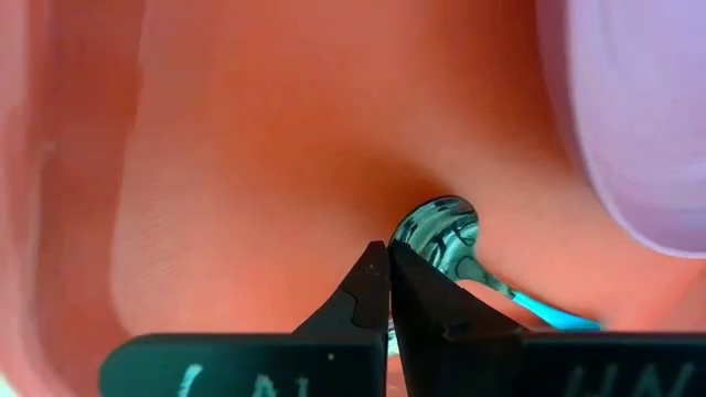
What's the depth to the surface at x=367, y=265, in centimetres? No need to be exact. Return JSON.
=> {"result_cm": 9}
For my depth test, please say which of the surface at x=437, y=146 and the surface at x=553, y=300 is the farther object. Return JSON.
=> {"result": "surface at x=553, y=300"}
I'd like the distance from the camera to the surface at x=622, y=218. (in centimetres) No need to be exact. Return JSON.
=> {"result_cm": 11}
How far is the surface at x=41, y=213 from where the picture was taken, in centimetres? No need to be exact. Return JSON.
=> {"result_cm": 9}
